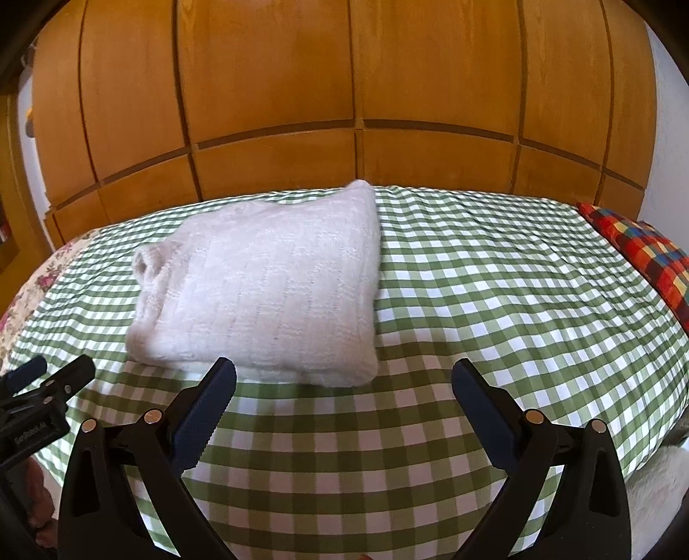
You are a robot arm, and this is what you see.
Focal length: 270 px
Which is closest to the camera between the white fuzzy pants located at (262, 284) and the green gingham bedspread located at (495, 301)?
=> white fuzzy pants
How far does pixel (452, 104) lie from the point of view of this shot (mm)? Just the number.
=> 428
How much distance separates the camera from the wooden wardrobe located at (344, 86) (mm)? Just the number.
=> 415
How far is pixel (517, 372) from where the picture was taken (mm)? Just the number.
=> 173
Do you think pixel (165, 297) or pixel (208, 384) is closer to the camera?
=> pixel (208, 384)
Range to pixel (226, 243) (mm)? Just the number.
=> 246
